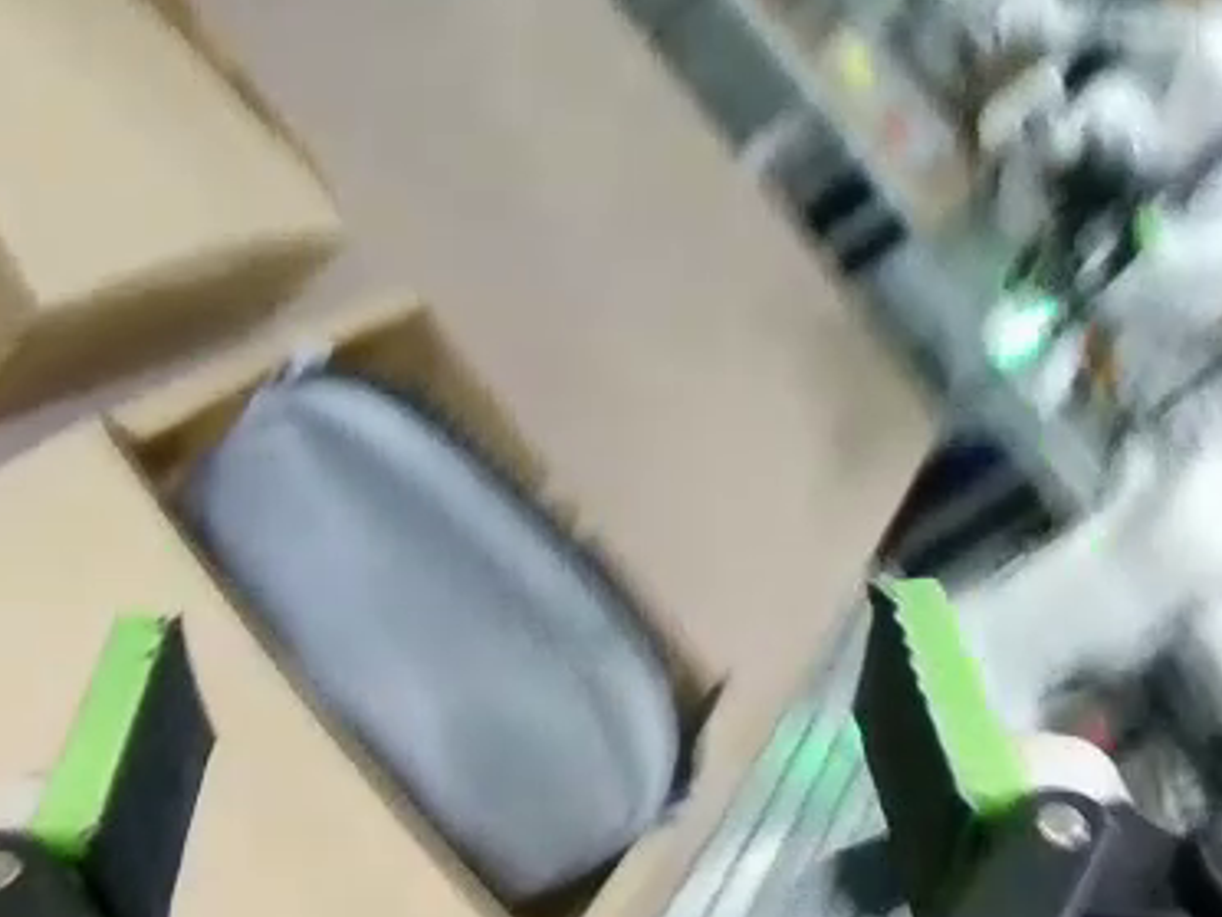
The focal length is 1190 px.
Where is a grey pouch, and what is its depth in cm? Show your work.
Pixel: (451, 626)
Endpoints: (248, 404), (641, 832)
Size in pixels = √((641 - 248)² + (832 - 404)²) = 581 px
Actual size ≈ 20.1 cm
Distance = focal length · actual size / size in pixels = 1190 · 20.1 / 581 = 41.2 cm
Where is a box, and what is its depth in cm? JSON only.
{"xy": [64, 188], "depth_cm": 40.1}
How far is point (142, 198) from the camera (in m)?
0.43
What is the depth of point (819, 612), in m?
0.75
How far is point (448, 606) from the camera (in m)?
0.40
